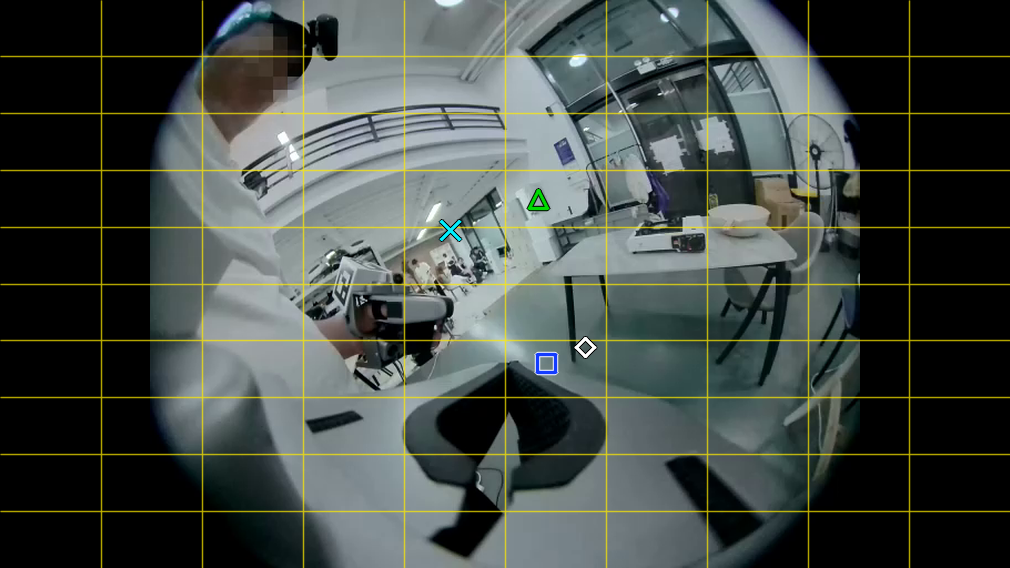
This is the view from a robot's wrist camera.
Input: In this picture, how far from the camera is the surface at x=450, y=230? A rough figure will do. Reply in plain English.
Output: 532 cm.
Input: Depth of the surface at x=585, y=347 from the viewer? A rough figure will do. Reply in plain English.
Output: Close to 120 cm.
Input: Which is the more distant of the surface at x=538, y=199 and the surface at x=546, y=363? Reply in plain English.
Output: Looks like the surface at x=538, y=199.
